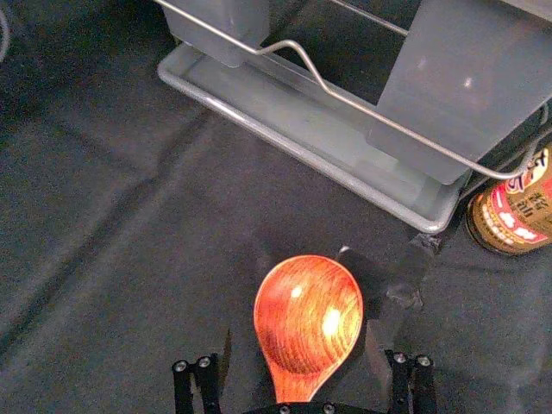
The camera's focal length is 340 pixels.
Question: Can you tell whether the wooden spoon at 307,314 is broader than 20 cm?
1. No
2. Yes
Answer: 1

Question: Please tell me the depth of the wooden spoon at 307,314 as seen from the camera.
1. 19.9 cm
2. 9.4 cm
Answer: 1

